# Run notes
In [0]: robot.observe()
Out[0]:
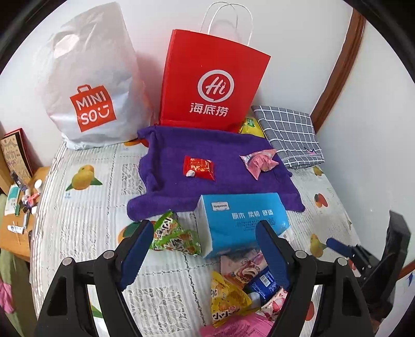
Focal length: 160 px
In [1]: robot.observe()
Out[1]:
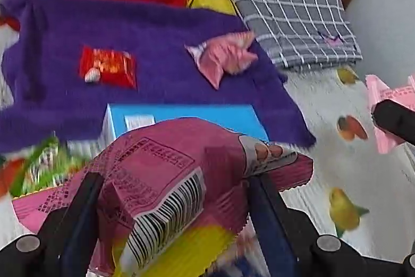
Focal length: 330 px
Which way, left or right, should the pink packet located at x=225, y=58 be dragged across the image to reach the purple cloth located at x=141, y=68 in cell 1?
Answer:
Left
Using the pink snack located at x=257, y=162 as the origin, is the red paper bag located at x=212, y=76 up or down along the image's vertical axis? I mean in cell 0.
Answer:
Up
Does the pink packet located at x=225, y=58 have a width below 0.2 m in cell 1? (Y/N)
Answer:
Y
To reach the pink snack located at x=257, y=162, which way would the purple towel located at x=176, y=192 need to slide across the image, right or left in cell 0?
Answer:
Right
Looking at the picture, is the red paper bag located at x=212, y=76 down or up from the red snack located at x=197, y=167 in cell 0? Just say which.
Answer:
Up
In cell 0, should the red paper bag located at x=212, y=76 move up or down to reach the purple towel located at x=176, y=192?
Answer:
Down
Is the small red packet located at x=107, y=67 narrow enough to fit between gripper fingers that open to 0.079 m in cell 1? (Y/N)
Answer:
Y
